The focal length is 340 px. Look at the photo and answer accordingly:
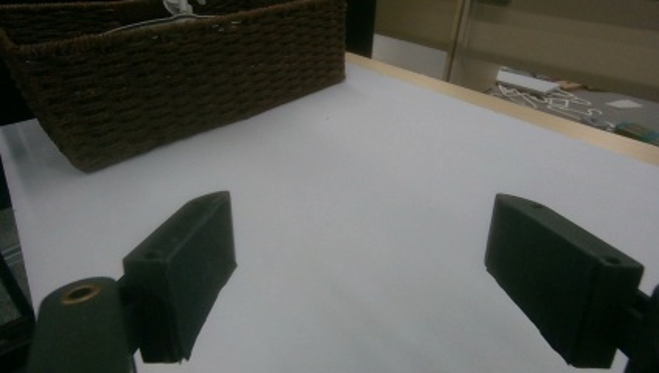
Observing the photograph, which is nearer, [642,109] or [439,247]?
[439,247]

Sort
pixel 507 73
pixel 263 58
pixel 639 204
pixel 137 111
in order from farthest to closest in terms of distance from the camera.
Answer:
pixel 507 73 → pixel 263 58 → pixel 137 111 → pixel 639 204

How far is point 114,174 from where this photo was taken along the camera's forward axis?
34.1cm

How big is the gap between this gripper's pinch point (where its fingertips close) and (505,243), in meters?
0.045

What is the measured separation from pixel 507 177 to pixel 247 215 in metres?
0.250

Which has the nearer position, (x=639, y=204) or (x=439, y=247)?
(x=439, y=247)

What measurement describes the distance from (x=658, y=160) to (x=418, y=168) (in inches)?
11.18

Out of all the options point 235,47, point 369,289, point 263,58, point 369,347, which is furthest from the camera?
point 263,58

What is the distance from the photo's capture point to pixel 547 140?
38.2cm

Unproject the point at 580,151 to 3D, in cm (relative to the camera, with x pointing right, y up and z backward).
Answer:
(27.4, 3.9, -36.4)

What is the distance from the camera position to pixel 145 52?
32.9cm

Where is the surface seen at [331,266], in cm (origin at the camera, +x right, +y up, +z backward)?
(0.3, -5.8, -24.7)

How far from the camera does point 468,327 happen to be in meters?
0.209

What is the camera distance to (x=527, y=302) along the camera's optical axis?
0.274 feet

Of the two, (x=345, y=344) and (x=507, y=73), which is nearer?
(x=345, y=344)

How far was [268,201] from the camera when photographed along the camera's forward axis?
0.306 m

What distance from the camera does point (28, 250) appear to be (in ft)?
0.863

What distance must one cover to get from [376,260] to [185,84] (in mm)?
280

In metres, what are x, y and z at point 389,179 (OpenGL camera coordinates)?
(0.059, 0.008, -0.328)

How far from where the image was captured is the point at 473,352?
0.646 feet

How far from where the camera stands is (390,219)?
0.284 metres

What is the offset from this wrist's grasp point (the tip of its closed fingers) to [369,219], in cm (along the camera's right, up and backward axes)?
(2.5, -1.9, -17.2)

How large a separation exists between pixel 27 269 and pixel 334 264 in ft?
0.750

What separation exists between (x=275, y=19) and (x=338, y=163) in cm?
20.1

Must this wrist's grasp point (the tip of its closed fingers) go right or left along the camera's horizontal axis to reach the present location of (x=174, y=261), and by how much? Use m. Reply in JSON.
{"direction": "left", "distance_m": 0.039}

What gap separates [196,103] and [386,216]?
0.830 feet

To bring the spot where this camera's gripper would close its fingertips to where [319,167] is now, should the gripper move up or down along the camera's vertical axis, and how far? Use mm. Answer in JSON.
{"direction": "up", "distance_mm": 29}
